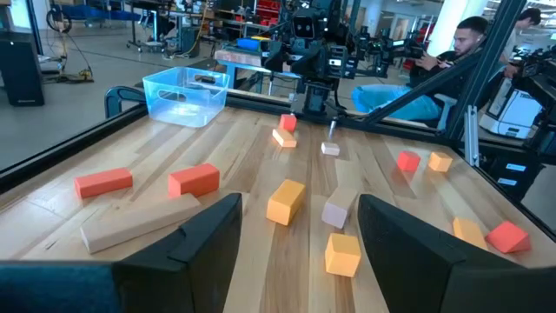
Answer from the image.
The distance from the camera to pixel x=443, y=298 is 0.063 metres.
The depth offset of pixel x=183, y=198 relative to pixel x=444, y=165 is -0.229 metres.
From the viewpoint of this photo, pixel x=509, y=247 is 0.365 metres away.
